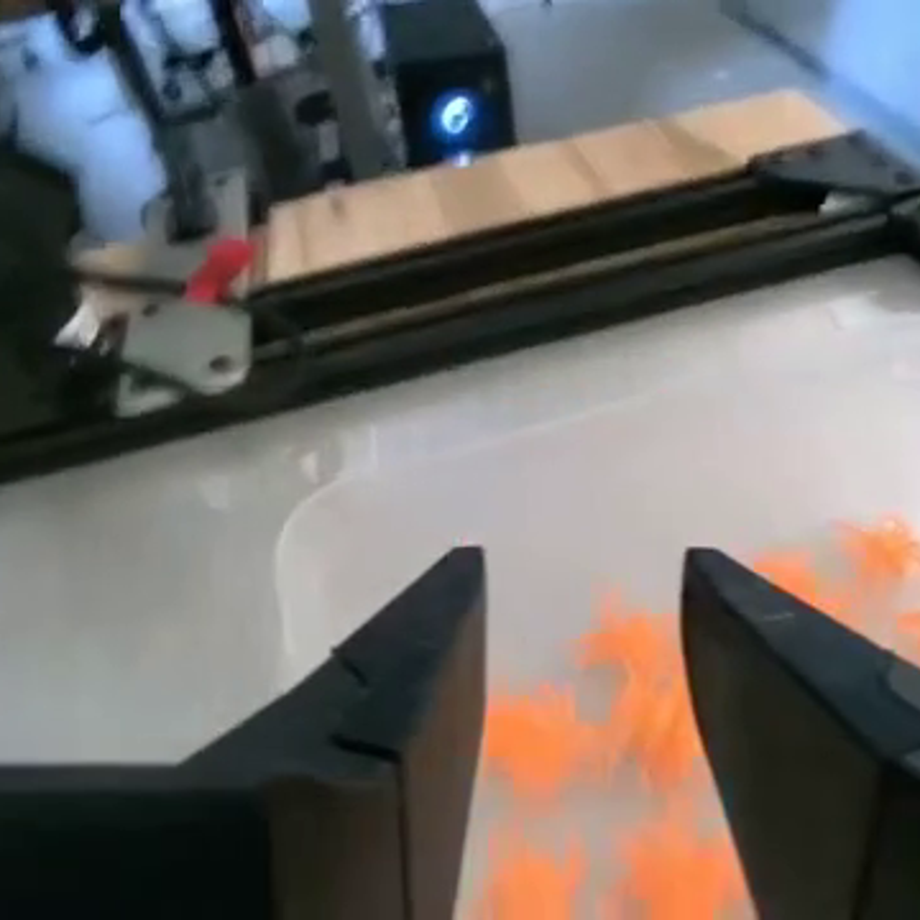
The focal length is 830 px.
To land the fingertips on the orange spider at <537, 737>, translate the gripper 0.7 cm left, 9.0 cm down and 8.2 cm forward.
